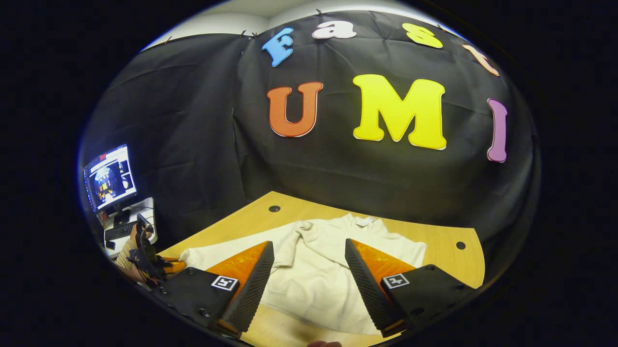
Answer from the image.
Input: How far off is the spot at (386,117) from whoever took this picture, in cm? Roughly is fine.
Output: roughly 48 centimeters
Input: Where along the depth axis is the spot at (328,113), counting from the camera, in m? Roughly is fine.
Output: roughly 0.60 meters
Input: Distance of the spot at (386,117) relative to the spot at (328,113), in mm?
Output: roughly 240 millimeters
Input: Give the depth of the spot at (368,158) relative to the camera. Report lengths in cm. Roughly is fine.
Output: roughly 57 centimeters
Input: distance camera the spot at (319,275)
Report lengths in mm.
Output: roughly 343 millimeters
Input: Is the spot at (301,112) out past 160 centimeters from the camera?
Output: no
